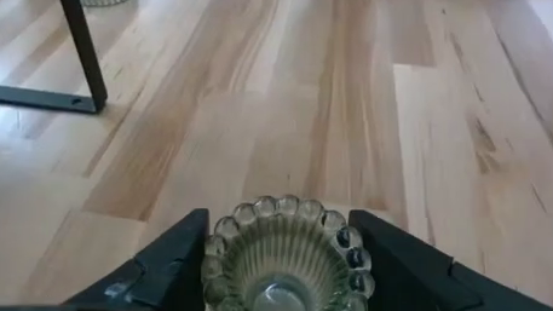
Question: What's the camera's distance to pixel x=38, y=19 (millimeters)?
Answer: 344 mm

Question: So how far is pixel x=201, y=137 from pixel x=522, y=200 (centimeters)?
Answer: 18.7 cm

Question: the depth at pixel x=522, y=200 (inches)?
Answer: 8.8 in

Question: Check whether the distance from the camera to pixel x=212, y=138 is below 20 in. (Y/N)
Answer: Y

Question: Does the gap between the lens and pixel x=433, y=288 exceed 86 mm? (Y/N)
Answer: N

